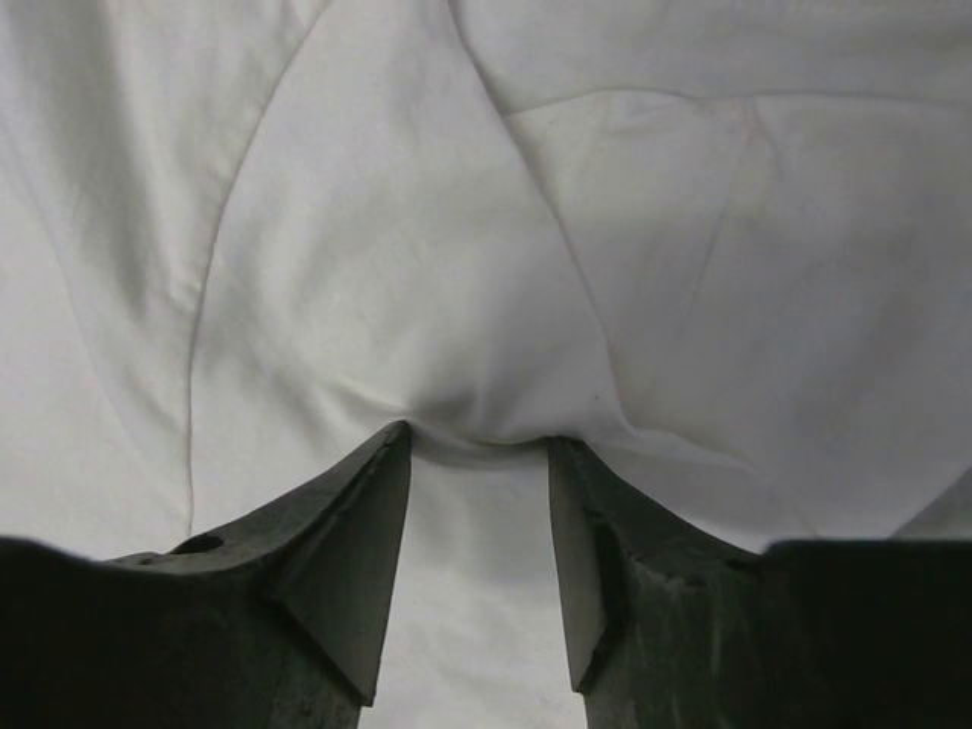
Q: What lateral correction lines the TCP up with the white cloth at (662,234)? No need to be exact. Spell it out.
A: forty-one millimetres right
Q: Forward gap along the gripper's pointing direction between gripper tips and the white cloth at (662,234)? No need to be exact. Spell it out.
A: twenty-three millimetres
